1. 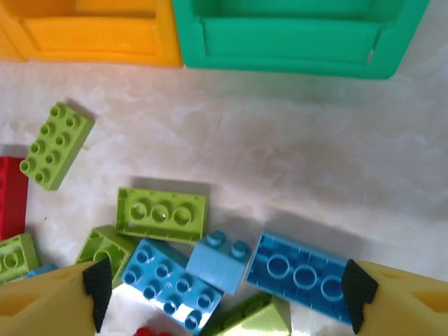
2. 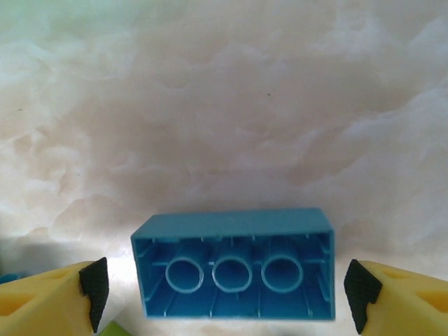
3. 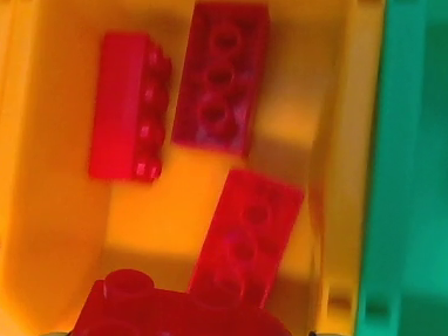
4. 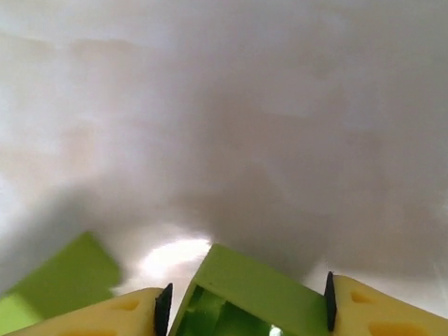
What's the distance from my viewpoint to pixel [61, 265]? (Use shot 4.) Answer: 10.7 cm.
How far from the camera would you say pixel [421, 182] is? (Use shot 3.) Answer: It's roughly 20.0 cm from the lens.
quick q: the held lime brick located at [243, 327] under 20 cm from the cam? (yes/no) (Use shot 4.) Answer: yes
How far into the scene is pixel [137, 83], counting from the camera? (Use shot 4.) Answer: Roughly 9.8 cm from the viewpoint.
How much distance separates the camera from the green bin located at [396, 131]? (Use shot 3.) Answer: About 13.0 cm.
